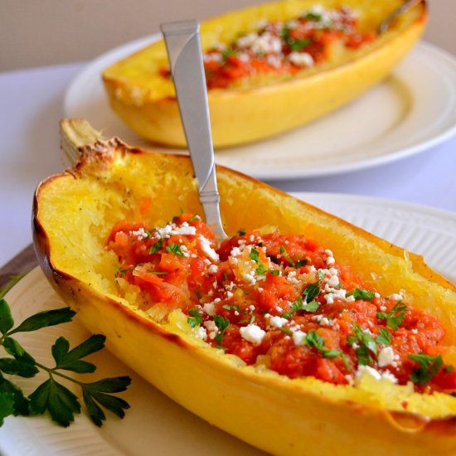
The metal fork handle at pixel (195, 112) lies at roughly 60.4 cm from the camera.
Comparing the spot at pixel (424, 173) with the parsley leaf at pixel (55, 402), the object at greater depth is the spot at pixel (424, 173).
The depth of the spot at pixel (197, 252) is 53.5 cm.
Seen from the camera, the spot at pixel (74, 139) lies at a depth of 58.3 cm.
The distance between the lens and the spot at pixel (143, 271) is 52.6 cm.
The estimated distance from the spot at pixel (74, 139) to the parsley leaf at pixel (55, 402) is 15.4 cm.
